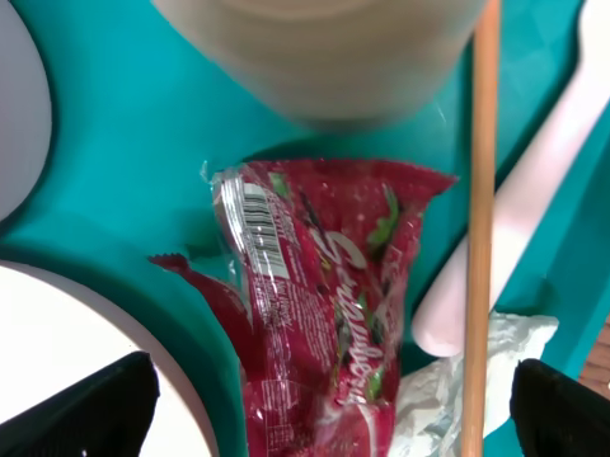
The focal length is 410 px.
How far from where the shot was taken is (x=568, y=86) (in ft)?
0.381

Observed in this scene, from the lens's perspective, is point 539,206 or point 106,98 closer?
point 539,206

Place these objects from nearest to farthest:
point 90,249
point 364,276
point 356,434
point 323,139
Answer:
point 364,276 → point 356,434 → point 323,139 → point 90,249

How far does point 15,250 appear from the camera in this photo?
16.9 centimetres

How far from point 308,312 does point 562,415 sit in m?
0.078

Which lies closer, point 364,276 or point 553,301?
point 364,276

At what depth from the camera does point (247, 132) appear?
0.468 feet

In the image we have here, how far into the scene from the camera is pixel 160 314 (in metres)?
0.165

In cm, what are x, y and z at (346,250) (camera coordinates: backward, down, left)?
(-9.2, 0.5, -0.9)

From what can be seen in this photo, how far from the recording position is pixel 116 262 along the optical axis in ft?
0.535

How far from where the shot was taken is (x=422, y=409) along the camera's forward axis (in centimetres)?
14.0

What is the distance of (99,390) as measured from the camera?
0.076 metres

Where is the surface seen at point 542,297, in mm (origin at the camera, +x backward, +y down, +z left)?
(-137, 24, -82)

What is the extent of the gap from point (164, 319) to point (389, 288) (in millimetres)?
103

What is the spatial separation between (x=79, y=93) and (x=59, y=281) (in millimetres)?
68

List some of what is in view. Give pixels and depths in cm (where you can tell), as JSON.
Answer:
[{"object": "white cup", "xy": [323, 51]}, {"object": "thin wooden stick", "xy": [482, 217], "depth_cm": 12.3}, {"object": "plate", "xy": [31, 368], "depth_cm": 17.9}, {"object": "teal tray", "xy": [94, 217], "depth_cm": 16.0}, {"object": "crumpled napkin", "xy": [494, 362], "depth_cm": 13.6}, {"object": "white fork", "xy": [563, 151], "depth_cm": 11.8}]

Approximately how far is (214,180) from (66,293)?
6.6 centimetres

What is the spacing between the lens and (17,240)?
0.168 m
